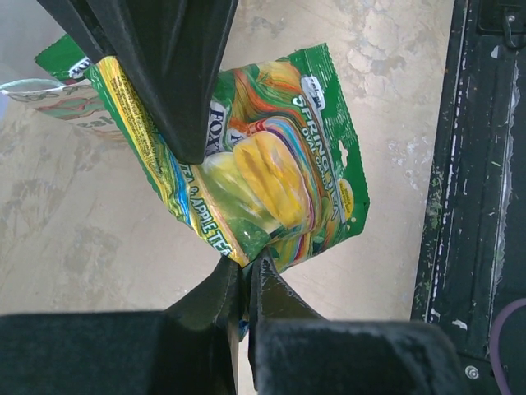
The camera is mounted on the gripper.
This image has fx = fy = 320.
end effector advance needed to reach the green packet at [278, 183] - 2 centimetres.
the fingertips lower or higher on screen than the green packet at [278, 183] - Lower.
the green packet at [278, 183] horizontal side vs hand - Right.
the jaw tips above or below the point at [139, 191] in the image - Below.
